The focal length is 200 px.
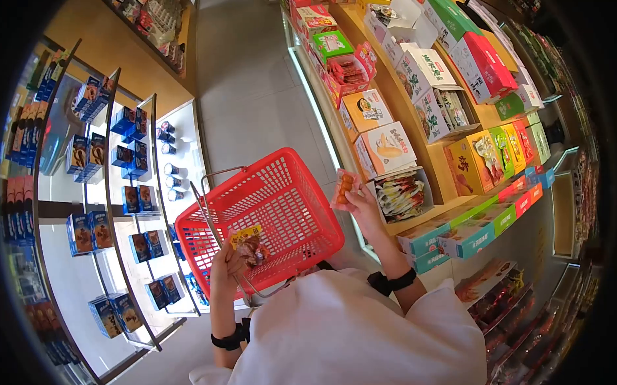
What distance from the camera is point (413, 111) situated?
669mm

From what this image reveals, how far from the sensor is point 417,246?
62.6 centimetres

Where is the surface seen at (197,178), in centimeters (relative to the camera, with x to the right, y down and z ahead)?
(-120.6, -15.4, 195.5)

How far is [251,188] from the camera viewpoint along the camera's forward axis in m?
0.64

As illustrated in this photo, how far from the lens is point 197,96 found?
1486 mm

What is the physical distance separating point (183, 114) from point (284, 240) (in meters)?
1.62

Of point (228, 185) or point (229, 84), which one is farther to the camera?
point (229, 84)

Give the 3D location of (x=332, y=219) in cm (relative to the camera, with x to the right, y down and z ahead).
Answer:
(6.1, 7.0, 51.5)

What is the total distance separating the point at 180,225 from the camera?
555 mm

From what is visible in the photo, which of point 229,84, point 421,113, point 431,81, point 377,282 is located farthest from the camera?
point 229,84

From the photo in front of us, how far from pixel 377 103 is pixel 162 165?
4.964 ft

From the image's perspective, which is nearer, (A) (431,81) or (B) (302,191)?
(A) (431,81)

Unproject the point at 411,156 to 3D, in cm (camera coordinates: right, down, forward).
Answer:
(37.8, -13.1, 66.5)

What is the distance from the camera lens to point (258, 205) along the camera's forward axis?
0.79m

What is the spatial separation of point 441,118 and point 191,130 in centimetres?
213.9

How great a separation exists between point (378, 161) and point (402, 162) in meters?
0.10

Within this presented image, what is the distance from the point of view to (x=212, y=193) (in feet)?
1.78

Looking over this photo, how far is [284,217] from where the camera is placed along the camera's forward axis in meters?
0.79

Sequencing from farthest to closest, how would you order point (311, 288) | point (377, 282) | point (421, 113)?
point (421, 113) → point (377, 282) → point (311, 288)

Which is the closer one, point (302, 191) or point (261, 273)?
point (261, 273)

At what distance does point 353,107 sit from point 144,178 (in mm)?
1727

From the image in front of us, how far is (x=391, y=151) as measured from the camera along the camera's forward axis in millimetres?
662

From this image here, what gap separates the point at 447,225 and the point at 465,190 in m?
0.15
